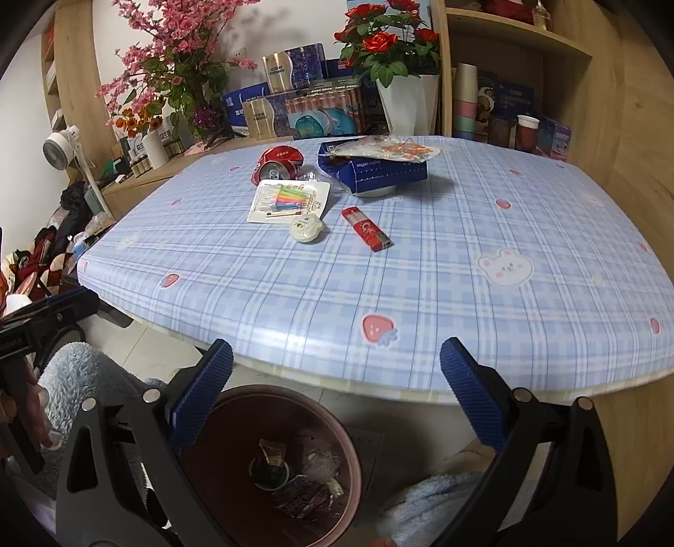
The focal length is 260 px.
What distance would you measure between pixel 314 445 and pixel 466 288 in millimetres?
452

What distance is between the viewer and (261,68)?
0.829m

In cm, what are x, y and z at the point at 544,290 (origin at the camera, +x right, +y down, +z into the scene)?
(20.4, 2.1, 19.6)

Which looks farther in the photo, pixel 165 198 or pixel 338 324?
pixel 165 198

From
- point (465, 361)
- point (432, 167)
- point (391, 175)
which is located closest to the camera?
point (465, 361)

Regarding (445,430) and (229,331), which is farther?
(445,430)

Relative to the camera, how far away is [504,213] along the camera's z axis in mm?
294

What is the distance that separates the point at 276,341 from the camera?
211 millimetres

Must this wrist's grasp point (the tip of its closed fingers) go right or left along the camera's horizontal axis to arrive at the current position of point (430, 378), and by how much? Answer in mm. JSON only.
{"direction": "right", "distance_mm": 68}

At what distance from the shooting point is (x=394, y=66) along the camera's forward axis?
0.426 metres

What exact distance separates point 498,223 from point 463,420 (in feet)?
1.654

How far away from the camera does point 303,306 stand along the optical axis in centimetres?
22.5

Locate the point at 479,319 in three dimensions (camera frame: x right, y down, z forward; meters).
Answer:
(0.118, 0.041, 0.190)

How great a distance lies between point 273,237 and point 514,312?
0.276m

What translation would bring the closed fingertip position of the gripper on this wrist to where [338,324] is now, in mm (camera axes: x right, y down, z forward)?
(0, 8, 78)

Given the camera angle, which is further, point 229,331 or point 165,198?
point 165,198

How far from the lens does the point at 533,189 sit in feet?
1.116

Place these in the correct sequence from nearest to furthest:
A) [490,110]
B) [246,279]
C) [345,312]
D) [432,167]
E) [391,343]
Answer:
[391,343] → [345,312] → [246,279] → [432,167] → [490,110]

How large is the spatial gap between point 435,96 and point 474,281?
22.35 inches

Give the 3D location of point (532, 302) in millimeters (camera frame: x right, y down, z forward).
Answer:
(181, 30, 190)

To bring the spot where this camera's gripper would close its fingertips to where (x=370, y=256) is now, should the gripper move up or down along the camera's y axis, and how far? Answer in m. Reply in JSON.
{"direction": "up", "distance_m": 0.050}

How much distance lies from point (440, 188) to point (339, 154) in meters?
0.158

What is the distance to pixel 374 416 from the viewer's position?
1.839 feet

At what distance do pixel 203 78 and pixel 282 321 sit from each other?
1.198 meters

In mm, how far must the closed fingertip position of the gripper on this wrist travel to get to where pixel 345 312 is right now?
86

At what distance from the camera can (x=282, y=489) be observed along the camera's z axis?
359 millimetres

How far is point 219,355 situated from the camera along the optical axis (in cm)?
9.5
